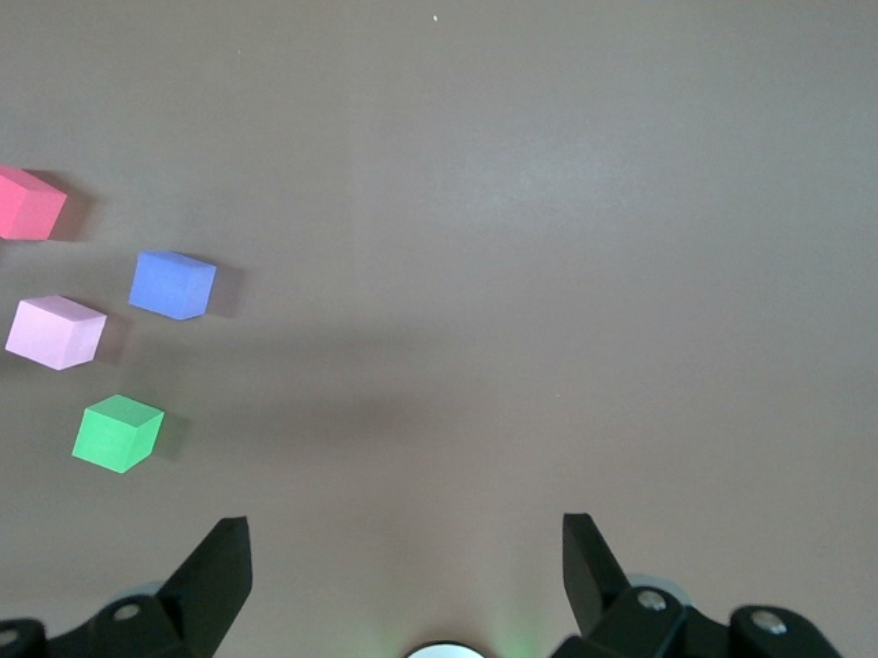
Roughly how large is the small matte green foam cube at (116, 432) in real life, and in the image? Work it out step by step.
Actual size ≈ 8.0 cm
Edges: (83, 420), (152, 446)
Apparent size = √((152 − 83)² + (446 − 420)²) = 74 px
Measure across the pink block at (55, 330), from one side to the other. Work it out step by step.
Actual size ≈ 7.9 cm
Edges: (44, 364), (66, 299)
Apparent size = √((66 − 44)² + (364 − 299)²) = 69 px
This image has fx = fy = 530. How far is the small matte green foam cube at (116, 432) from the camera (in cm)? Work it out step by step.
Depth = focal length × actual size / apparent size = 530 × 8.0 / 74 = 57.3 cm
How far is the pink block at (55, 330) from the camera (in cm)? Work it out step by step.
Depth = focal length × actual size / apparent size = 530 × 7.9 / 69 = 60.7 cm
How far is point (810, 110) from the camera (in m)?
0.590
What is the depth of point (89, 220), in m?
0.618
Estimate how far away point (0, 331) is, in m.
0.641
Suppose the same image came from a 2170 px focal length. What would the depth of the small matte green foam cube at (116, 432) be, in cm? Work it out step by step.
Depth = focal length × actual size / apparent size = 2170 × 8.0 / 74 = 234.6 cm
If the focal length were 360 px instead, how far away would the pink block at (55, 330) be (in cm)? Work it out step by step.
Depth = focal length × actual size / apparent size = 360 × 7.9 / 69 = 41.2 cm
